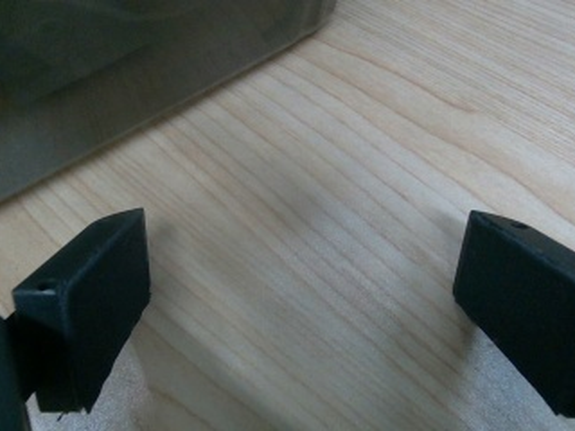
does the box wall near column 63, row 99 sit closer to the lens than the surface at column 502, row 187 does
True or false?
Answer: True
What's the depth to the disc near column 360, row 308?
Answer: No disc in view, so I can't say.
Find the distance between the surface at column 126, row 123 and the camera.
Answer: 117 mm
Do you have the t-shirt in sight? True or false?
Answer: False
